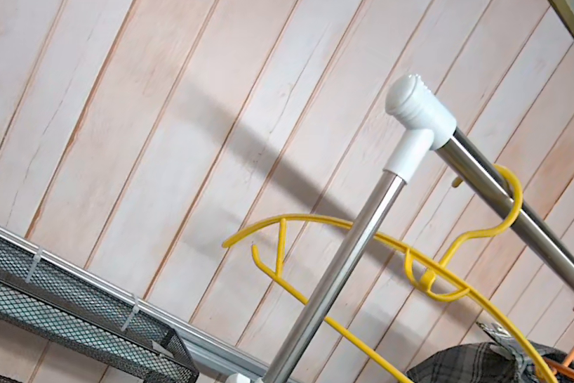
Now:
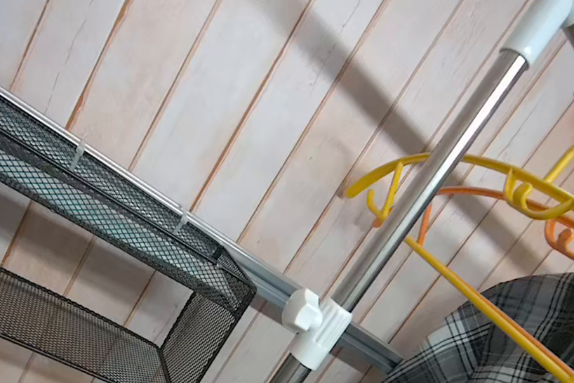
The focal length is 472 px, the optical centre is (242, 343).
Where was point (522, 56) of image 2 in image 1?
[399, 176]
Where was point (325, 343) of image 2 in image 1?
out of view
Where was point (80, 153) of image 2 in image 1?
[37, 260]
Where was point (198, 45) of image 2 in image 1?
[142, 158]
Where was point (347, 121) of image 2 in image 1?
[283, 209]
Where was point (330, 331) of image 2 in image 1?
out of view
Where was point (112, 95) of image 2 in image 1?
[67, 205]
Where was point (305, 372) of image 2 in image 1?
out of view
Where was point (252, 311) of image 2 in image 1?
out of view
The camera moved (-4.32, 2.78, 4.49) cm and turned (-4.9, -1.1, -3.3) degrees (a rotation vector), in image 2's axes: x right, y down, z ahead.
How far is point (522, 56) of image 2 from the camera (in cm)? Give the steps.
Match in image 1: (399, 176)
Lens distortion: small, but non-square pixels can throw off triangulation
Depth by eye ≈ 29.1 cm
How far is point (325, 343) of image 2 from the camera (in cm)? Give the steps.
Match in image 1: out of view, so can't triangulate
Depth by eye ≈ 35.3 cm
